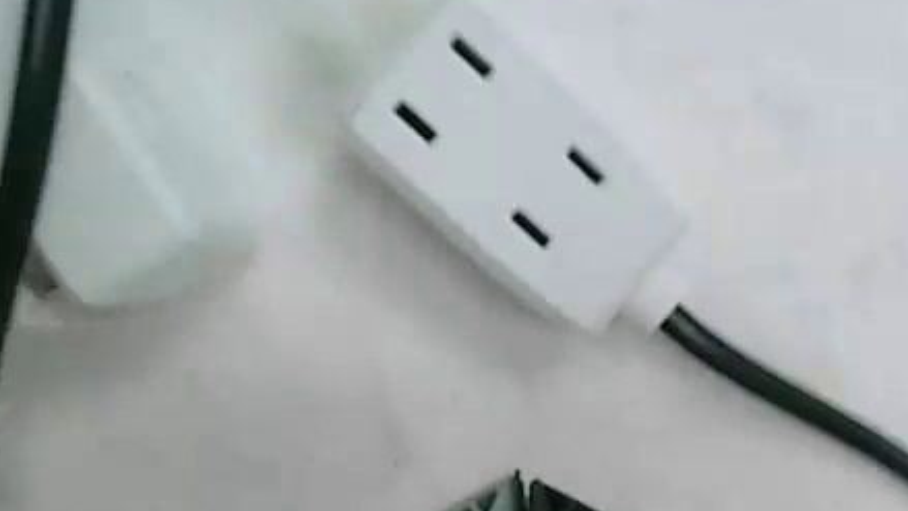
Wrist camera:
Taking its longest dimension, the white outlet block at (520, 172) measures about 58 mm.
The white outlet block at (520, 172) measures 28 mm across.
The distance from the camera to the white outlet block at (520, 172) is 136 mm.
